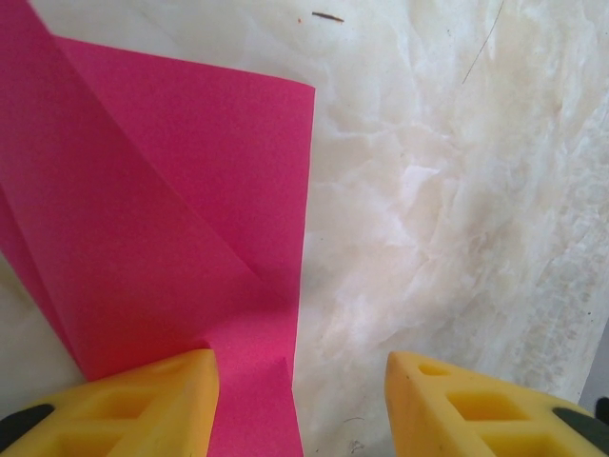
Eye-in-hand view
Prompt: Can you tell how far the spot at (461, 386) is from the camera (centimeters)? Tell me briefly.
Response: The depth is 7.2 centimetres.

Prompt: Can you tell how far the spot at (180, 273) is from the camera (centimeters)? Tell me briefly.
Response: The depth is 8.0 centimetres.

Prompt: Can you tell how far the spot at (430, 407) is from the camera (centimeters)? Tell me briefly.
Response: The depth is 6.4 centimetres.

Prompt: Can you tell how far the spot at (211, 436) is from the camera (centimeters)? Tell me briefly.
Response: The depth is 9.8 centimetres.

